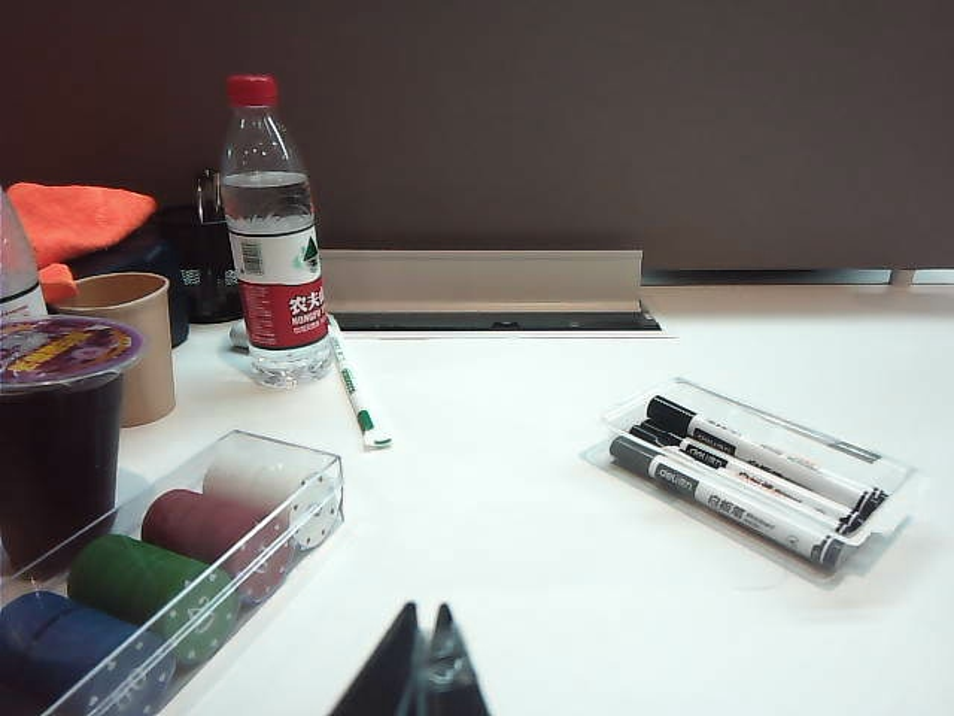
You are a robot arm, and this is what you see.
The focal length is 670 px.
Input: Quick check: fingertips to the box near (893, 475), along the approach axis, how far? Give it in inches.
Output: About 9.5in, forward only.
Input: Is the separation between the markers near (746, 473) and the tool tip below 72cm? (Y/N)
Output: Y.
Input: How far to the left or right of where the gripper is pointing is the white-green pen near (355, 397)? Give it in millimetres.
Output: Looks like 96mm left.
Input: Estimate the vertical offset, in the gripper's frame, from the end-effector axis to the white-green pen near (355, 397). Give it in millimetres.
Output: Move 194mm down.
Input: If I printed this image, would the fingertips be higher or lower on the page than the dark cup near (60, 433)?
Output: In the image, the fingertips appear lower than the dark cup near (60, 433).
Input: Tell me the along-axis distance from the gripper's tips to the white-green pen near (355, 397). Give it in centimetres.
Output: Approx. 36.9cm.
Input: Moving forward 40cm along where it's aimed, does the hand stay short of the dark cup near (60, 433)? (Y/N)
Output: N.
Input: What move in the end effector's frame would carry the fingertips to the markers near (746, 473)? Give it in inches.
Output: Shift 6.2in right, 6.8in down and 10.0in forward.
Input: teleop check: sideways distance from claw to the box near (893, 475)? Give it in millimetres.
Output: 234mm right, roughly.
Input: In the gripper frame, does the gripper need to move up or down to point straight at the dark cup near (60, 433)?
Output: Move down.
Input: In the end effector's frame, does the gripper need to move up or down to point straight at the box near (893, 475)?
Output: It's down.
